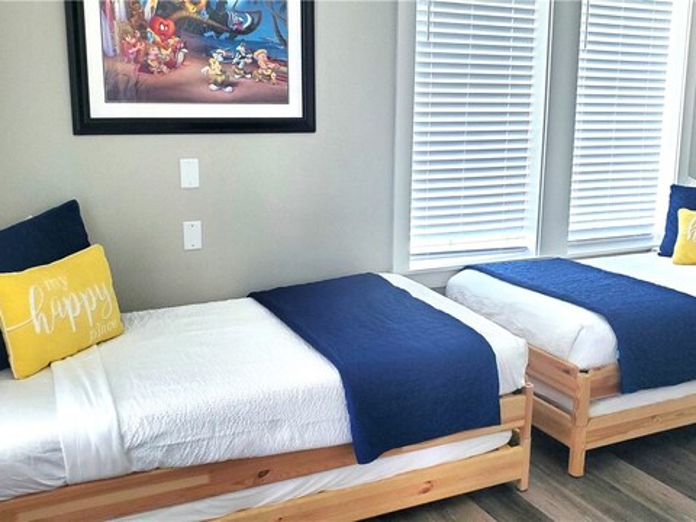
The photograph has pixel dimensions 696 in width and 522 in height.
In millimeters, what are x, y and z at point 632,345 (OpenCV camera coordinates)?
(1035, 308, 2615)

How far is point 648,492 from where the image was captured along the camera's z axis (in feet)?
8.47

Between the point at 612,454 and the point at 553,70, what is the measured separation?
1.75 metres

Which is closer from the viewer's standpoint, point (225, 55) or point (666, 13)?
point (225, 55)

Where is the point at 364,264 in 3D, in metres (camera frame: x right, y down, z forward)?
(0.07, 0.02, 3.23)

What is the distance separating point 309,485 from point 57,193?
54.9 inches

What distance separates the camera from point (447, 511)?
2445 millimetres

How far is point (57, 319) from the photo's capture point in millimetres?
2199

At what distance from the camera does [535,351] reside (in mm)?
2788

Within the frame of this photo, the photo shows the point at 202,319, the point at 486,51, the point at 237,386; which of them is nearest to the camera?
the point at 237,386

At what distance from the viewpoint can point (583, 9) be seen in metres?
3.43

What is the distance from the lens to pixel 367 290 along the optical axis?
2.87 meters

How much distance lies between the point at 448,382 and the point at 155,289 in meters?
1.26

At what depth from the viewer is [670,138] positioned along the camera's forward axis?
3.85 meters

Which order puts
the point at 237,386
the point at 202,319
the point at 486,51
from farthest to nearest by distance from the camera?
the point at 486,51, the point at 202,319, the point at 237,386

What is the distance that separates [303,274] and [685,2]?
245 cm

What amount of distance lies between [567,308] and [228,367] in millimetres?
1342

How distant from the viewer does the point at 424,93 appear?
10.5ft

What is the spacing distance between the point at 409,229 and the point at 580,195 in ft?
3.32

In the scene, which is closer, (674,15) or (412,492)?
(412,492)

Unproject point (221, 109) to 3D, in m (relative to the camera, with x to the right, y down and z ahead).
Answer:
(-0.49, -0.59, 2.80)

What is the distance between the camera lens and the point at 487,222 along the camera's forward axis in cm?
348

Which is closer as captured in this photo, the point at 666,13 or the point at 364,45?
the point at 364,45
